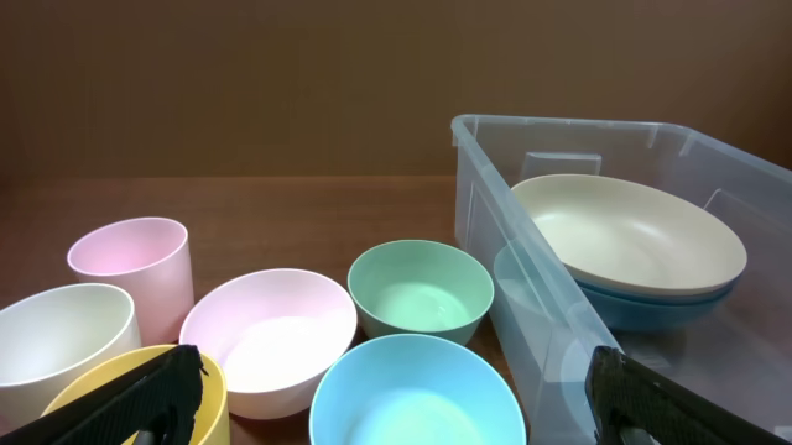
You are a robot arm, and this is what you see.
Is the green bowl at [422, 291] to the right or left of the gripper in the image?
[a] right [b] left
a
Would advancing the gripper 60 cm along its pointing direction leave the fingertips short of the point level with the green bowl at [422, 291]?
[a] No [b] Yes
a
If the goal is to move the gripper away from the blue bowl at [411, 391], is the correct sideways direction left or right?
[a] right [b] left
b
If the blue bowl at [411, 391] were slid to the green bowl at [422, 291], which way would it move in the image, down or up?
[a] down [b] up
b
